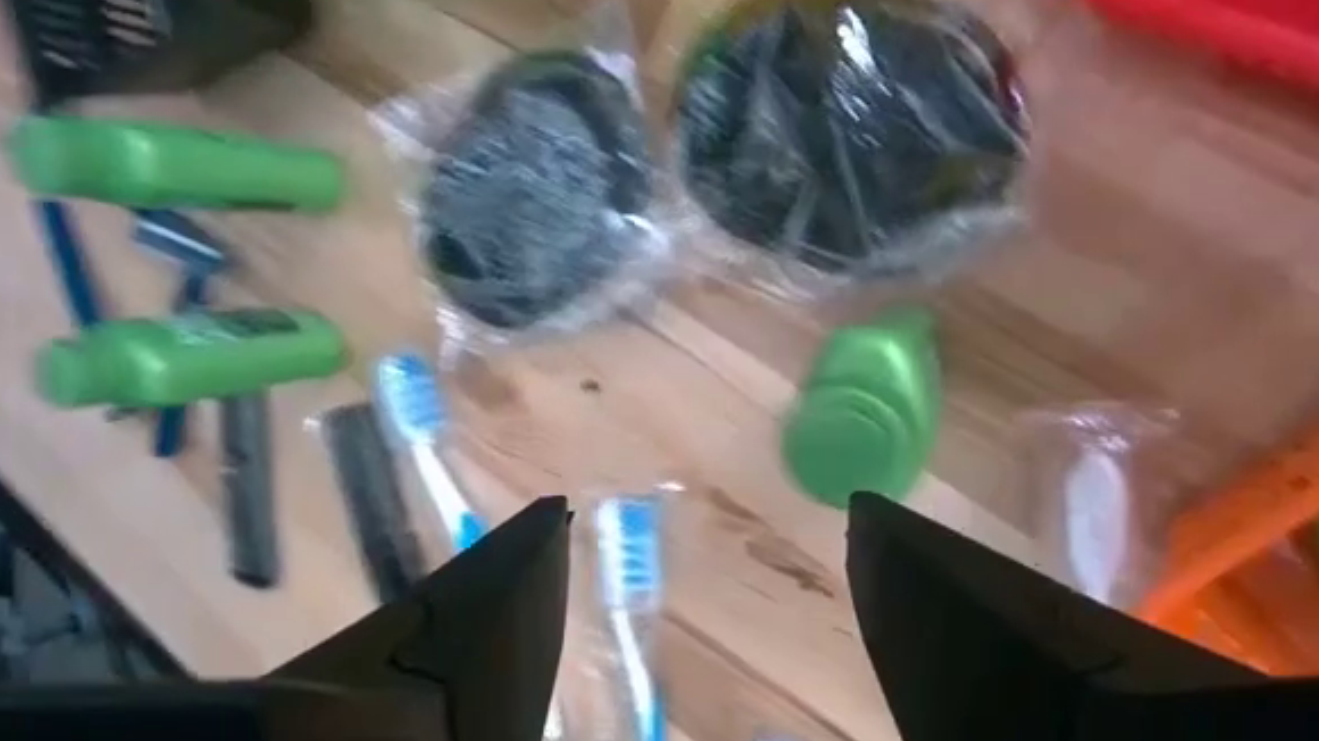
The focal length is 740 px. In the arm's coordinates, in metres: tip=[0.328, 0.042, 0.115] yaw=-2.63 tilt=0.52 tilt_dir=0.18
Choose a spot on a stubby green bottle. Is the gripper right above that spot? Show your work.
Stubby green bottle: pixel (863, 417)
Where the gripper would land: (777, 474)
Error right in the image ≈ 0.014 m
Error up in the image ≈ 0.012 m
Image right, in the arm's axes = (cos(yaw), sin(yaw)) = (cos(-2.63), sin(-2.63)) = (-0.872, -0.490)
Image up, in the arm's axes = (-sin(yaw), cos(yaw)) = (0.490, -0.872)
Move = error right · image right + error up · image up = 0.014 · (-0.872, -0.490) + 0.012 · (0.490, -0.872) = (-0.006, -0.017) m
Goal = tip + move = (0.328, 0.042) + (-0.006, -0.017) = (0.322, 0.025) m
Length of the move = √((-0.006)² + (-0.017)²) = 0.018 m
Lined up (within 0.02 m)? 0.018 < 0.02, so yes
